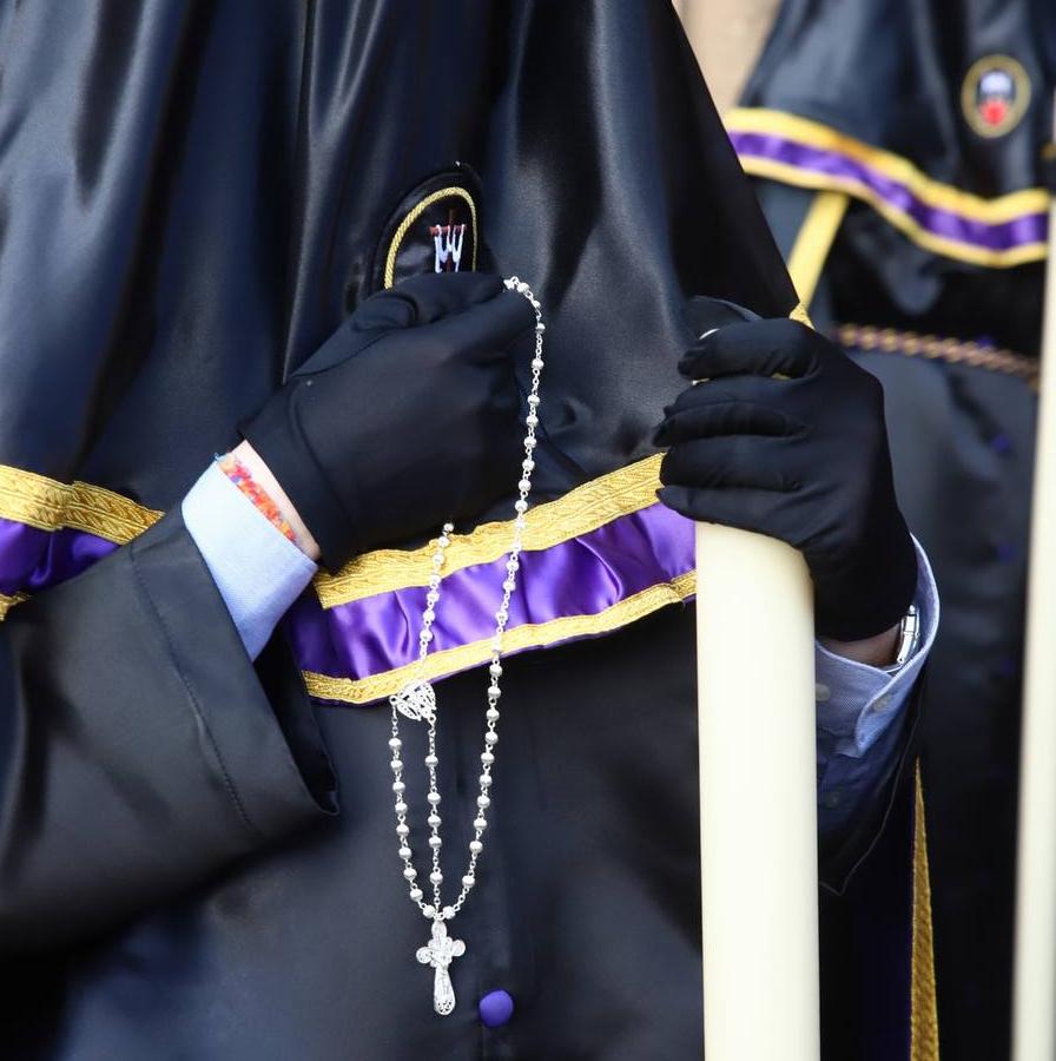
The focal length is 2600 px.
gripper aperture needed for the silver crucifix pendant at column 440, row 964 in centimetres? Around 1.8 centimetres, I'd say.
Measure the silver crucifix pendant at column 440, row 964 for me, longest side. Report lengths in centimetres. Around 4.1 centimetres long.
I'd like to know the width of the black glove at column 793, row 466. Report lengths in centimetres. My estimate is 8.7 centimetres.
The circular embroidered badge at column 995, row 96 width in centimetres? About 4.1 centimetres.
